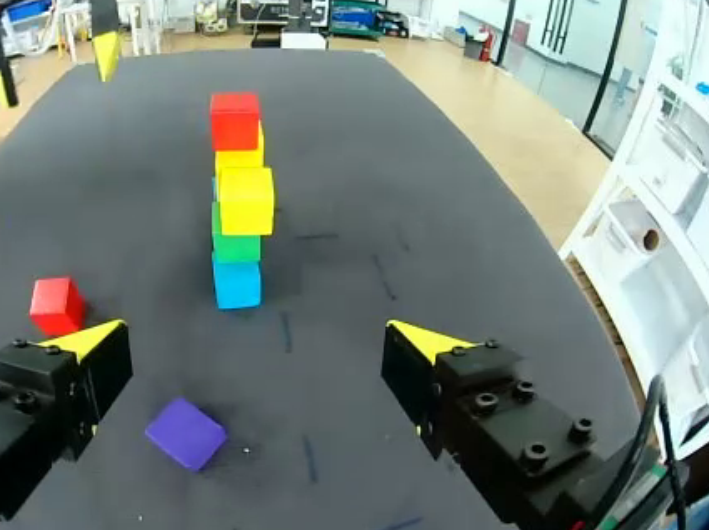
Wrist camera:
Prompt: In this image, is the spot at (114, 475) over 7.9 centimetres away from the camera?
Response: yes

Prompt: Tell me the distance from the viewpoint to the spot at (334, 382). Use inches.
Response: From the viewpoint of this photo, the spot at (334, 382) is 8.6 inches away.

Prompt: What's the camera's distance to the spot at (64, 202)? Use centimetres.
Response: The range from the camera to the spot at (64, 202) is 25.7 centimetres.

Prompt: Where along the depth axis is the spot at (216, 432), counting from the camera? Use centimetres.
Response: The spot at (216, 432) has a depth from the camera of 15.8 centimetres.

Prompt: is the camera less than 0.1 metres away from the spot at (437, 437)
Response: yes

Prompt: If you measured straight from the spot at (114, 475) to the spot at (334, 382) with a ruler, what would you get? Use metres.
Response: Between the spot at (114, 475) and the spot at (334, 382), the distance is 0.149 metres.

